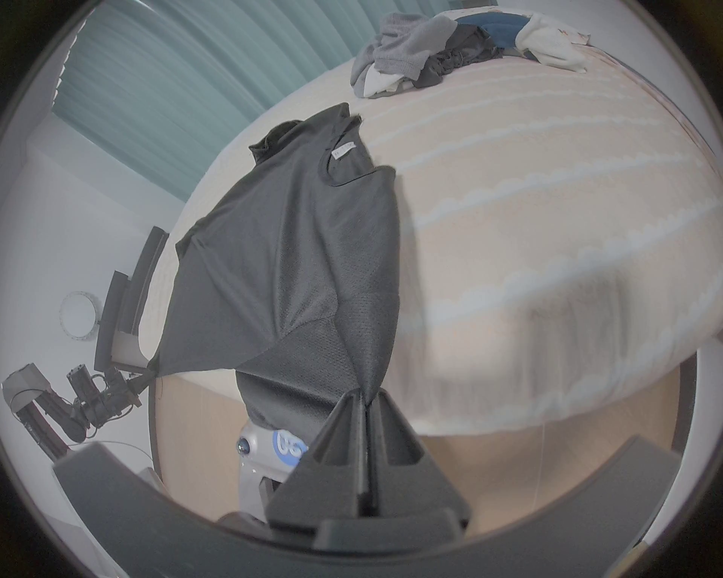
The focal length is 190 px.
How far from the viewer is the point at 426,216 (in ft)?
0.475

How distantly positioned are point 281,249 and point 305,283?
5.1 centimetres

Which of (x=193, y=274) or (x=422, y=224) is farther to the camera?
(x=193, y=274)

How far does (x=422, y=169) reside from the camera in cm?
16.3

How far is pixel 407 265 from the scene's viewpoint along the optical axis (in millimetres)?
138

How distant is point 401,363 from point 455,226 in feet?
0.341

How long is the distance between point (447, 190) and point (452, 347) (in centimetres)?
12.4

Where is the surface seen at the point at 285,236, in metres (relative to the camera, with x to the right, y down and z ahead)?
(-0.077, -0.054, 0.190)

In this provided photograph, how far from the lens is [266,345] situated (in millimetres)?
166

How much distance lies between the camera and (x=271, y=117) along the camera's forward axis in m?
0.652

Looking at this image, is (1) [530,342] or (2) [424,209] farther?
(2) [424,209]

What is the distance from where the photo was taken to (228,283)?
228 mm

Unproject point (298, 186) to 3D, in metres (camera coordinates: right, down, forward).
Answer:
(-0.078, -0.129, 0.222)

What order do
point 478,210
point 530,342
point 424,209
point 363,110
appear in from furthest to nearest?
point 363,110, point 424,209, point 478,210, point 530,342

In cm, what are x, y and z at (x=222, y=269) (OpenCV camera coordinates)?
(-20.3, -2.8, 24.9)

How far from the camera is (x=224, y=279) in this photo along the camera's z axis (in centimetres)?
23.6

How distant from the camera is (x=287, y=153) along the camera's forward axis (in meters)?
0.296

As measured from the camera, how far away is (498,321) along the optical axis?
10.1 centimetres

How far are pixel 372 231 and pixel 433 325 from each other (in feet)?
0.264

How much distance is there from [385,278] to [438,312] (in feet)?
0.134

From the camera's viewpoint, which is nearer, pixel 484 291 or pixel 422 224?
pixel 484 291

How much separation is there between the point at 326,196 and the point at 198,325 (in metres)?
0.273

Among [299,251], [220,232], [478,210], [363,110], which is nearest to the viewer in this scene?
[478,210]
